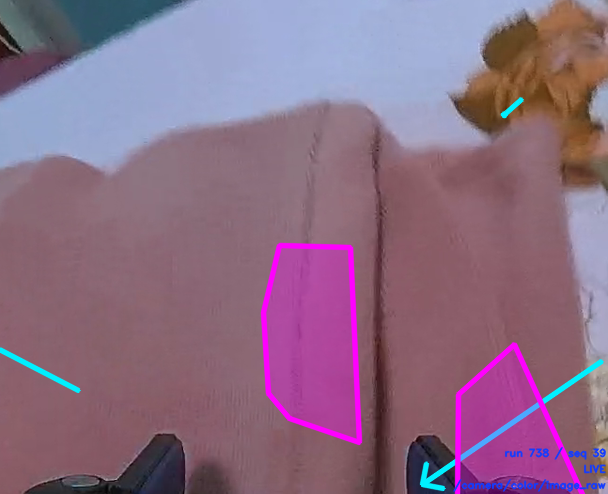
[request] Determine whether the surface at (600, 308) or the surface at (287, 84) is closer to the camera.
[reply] The surface at (600, 308)
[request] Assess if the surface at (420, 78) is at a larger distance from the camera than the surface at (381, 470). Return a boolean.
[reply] True
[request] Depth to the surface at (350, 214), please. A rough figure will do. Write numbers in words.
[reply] Eighteen centimetres
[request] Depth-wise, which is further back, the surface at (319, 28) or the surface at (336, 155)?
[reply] The surface at (319, 28)
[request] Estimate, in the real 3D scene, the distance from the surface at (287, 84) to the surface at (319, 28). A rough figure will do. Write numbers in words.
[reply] Five centimetres
